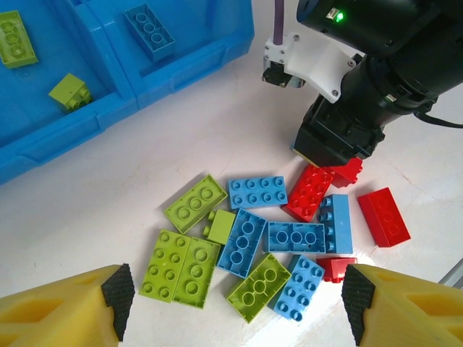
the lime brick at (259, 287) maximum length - 63 millimeters
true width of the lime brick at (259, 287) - 31 millimeters
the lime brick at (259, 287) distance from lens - 284 millimeters
